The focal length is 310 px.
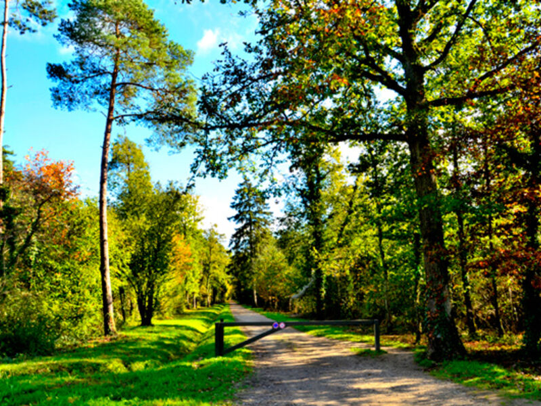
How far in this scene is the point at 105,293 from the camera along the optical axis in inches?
569

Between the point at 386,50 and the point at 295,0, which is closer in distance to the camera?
the point at 295,0

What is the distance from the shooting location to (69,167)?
80.0 ft

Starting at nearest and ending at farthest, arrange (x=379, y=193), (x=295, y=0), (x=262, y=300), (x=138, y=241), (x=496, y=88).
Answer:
(x=295, y=0), (x=496, y=88), (x=379, y=193), (x=138, y=241), (x=262, y=300)

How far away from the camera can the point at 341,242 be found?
20144 millimetres

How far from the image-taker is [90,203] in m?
18.7

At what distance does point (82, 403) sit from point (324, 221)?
1831 centimetres

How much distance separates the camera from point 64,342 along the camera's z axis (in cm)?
1279

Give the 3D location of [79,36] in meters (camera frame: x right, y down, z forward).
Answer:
(-9.06, -7.88, 14.63)

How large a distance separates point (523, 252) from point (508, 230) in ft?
2.91

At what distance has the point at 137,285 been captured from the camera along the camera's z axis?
21.2 m

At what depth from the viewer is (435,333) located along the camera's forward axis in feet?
29.2

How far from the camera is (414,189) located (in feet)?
37.6

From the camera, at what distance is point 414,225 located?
38.2ft

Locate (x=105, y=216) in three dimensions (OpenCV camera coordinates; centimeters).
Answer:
(-805, 65, 1501)

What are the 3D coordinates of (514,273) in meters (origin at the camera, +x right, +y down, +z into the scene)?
(6.65, 1.93, 8.25)

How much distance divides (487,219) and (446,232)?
166 inches

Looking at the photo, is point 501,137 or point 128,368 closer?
point 501,137

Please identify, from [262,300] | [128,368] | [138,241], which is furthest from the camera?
[262,300]

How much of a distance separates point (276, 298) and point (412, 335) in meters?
30.6

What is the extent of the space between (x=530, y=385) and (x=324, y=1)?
9.25 m

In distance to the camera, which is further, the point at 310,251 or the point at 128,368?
the point at 310,251

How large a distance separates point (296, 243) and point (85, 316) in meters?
15.6
